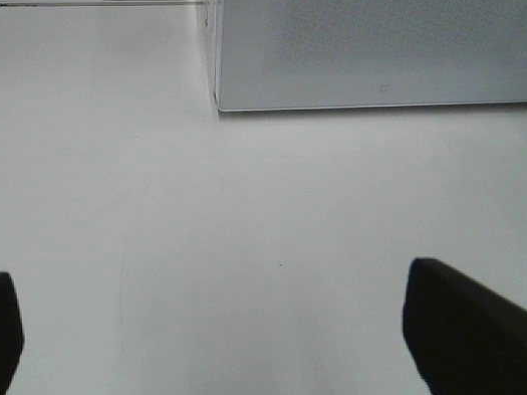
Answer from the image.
How far to go forward till I'm level with the microwave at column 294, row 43?
1: 74 centimetres 2: 244 centimetres 3: 40 centimetres 4: 134 centimetres
=> 3: 40 centimetres
do i go right to grab the microwave?
1: Yes 2: No
=> 1: Yes
Tell me whether the hand should shift up or down, as the wrist camera sees it, to point at the microwave.
1: up 2: down
=> 1: up
